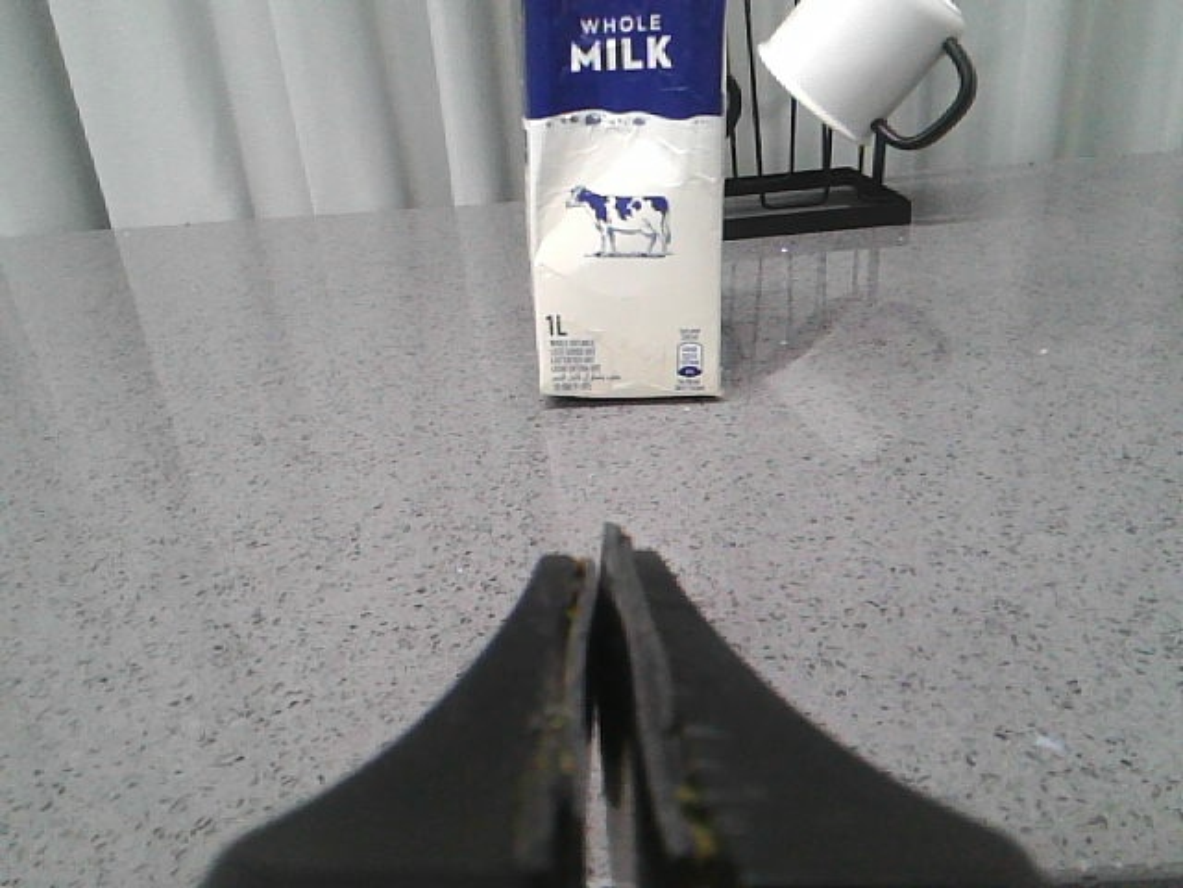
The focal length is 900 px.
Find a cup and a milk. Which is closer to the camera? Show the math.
Cup: at (847, 56), depth ~ 51.8 cm
Milk: at (621, 73), depth ~ 31.5 cm
Depths: 31.5 < 51.8
Closer to the camera: milk
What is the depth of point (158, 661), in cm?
24.3
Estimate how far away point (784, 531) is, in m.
0.275
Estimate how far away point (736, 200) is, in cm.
67.4
